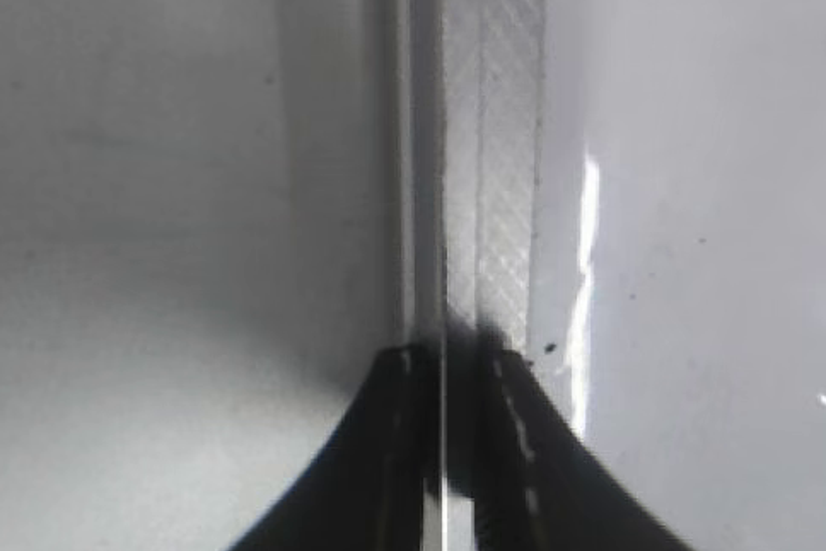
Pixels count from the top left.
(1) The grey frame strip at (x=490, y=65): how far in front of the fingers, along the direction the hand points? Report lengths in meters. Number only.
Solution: 0.006
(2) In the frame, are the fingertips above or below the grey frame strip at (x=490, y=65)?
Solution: below
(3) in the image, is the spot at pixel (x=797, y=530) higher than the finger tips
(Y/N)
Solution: N
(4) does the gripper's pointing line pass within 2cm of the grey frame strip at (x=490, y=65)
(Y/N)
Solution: N
